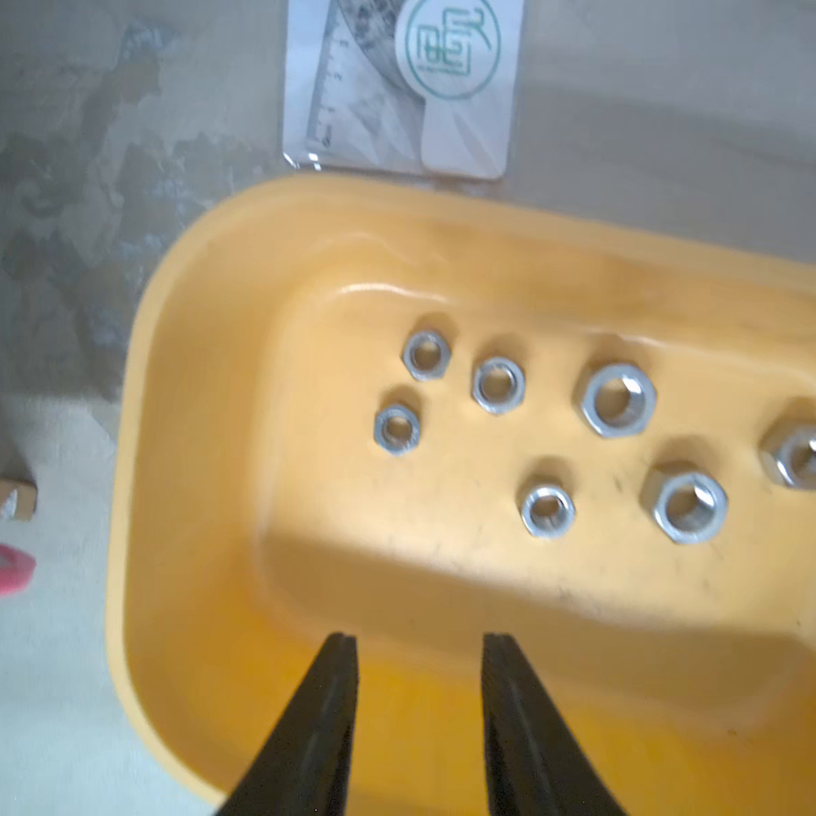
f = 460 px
To be in line with the printed packet near (402, 83), the fingertips should slide 0.3 inches to the left.
For the fingertips to be even with the printed packet near (402, 83), the arm must advance 4.9 inches.
In tool coordinates, the vertical delta from the gripper's pointing axis to the printed packet near (402, 83) is 4.3 inches up.
